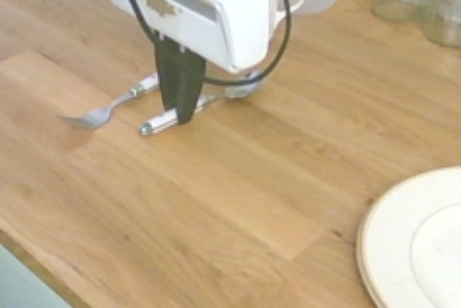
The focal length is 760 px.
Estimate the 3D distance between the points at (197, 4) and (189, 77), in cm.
8.5
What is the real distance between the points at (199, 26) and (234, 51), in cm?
4.9
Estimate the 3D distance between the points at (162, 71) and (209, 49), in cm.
9.9
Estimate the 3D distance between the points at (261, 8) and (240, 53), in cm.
4.1
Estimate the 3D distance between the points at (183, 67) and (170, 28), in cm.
4.1
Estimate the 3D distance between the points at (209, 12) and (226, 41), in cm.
3.2
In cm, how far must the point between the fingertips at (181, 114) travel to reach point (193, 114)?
1.6
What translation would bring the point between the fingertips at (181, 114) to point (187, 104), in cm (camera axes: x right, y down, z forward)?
0.7, -0.7, -2.8
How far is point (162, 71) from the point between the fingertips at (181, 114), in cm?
5.1
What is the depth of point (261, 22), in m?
0.65
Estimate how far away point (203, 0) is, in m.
0.66
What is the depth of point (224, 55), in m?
0.66
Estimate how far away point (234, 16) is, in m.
0.62
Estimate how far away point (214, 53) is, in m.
0.67
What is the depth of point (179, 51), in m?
0.72
